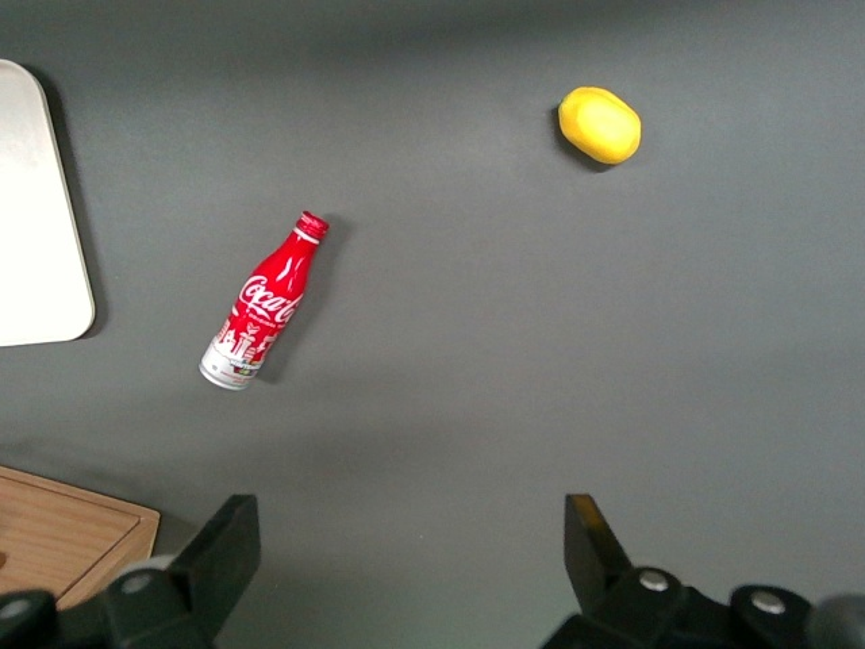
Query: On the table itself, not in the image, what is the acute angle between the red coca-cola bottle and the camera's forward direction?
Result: 37°
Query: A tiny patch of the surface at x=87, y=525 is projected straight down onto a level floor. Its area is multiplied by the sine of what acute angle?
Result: 2°
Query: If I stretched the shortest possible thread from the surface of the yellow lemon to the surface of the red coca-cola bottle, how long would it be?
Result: 0.237 m
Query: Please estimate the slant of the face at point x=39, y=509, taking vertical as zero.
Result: 19°
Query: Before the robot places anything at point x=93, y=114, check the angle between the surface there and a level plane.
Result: 0°
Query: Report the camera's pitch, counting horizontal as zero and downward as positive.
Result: 78°
